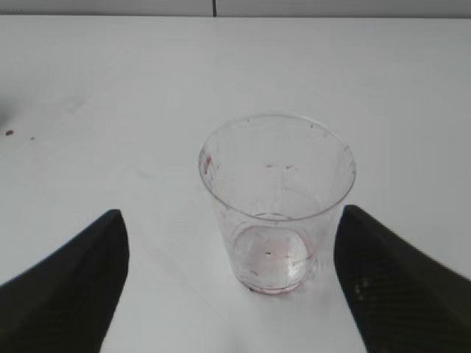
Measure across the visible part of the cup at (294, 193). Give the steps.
Physical span ≈ 6.5 cm
Edges: (219, 220), (355, 173)
Apparent span = √((355 − 219)² + (220 − 173)²) = 144 px
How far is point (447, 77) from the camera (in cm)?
36.1
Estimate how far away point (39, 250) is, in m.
0.238
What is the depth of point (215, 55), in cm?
40.7
